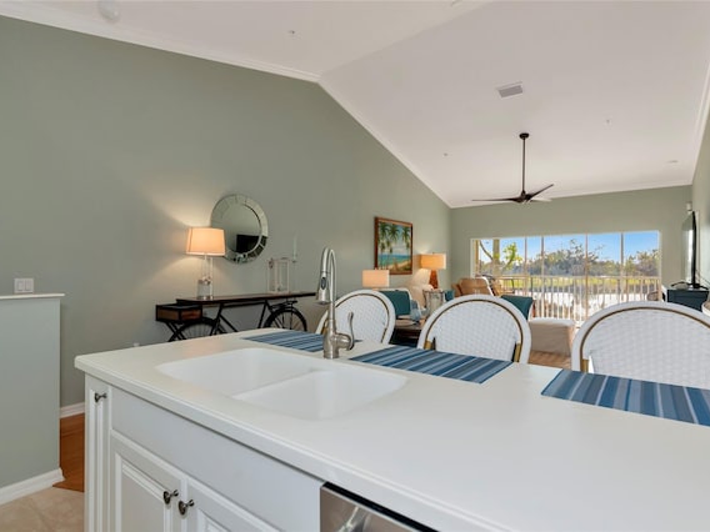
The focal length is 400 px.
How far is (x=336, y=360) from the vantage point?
4.32 feet

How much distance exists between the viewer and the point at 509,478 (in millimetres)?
570

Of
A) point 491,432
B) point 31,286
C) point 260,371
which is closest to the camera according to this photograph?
point 491,432

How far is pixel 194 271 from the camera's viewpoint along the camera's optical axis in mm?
4040

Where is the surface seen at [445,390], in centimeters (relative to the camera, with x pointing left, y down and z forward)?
(-22, 31, 101)

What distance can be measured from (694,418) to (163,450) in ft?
3.87

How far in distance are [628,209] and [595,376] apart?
7.49 metres

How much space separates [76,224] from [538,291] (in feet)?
25.5

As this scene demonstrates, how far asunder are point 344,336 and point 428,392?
42 cm

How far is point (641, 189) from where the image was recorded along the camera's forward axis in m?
7.10

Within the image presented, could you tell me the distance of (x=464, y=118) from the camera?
17.9 ft

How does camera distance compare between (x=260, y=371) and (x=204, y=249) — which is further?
(x=204, y=249)

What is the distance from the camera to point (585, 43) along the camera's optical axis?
12.6 feet

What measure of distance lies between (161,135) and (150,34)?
33.7 inches

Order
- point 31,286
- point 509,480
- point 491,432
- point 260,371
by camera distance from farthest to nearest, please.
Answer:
1. point 31,286
2. point 260,371
3. point 491,432
4. point 509,480

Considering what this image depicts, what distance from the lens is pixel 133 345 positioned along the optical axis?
357 cm

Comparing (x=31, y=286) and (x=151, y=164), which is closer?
(x=31, y=286)

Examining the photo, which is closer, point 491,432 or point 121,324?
point 491,432

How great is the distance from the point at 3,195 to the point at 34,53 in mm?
1114

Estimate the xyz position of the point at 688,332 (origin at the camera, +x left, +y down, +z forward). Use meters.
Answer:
(-1.02, 0.20, 1.24)

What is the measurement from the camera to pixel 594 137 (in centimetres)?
551

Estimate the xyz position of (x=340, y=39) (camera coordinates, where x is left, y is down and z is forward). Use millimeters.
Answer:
(145, -2260, 4031)

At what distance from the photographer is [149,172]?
3693mm
